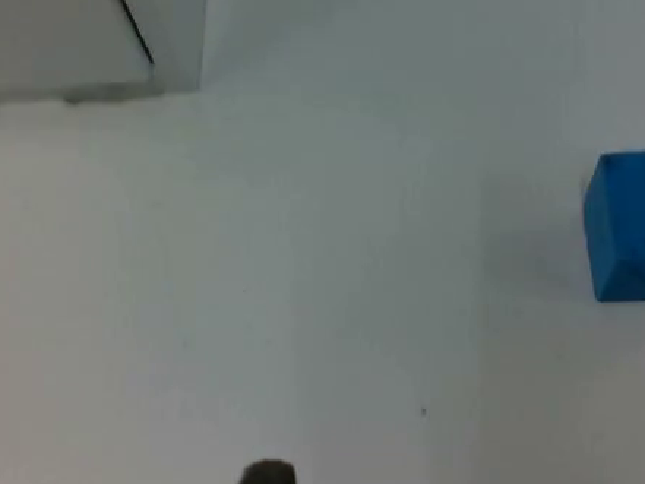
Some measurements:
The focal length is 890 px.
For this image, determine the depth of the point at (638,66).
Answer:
~0.440 metres
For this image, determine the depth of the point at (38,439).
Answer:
~0.395 metres
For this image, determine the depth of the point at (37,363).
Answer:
~0.410 metres
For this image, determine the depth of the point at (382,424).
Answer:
~0.378 metres
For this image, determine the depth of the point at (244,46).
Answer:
~0.475 metres
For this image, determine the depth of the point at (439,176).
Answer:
~0.427 metres
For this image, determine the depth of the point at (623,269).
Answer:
~0.354 metres
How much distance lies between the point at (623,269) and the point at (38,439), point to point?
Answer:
~0.260 metres
